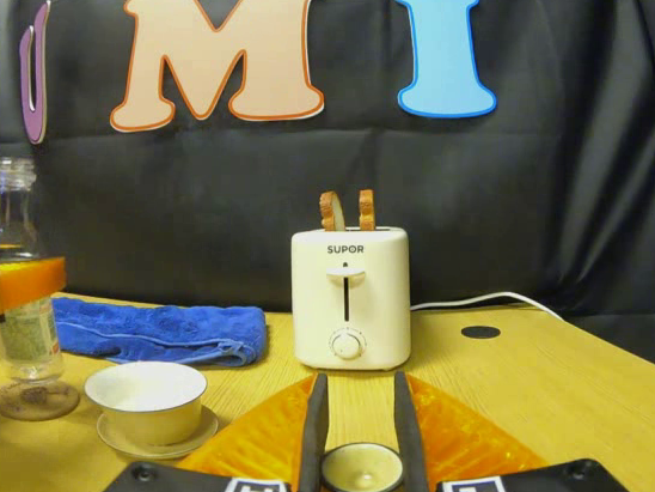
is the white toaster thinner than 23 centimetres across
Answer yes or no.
yes

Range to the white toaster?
The camera is separated from the white toaster by 38.7 centimetres.

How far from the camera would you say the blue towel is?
The camera is separated from the blue towel by 42.4 centimetres.

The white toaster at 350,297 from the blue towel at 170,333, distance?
A string stretched from the white toaster at 350,297 to the blue towel at 170,333 would measure 24.9 centimetres.

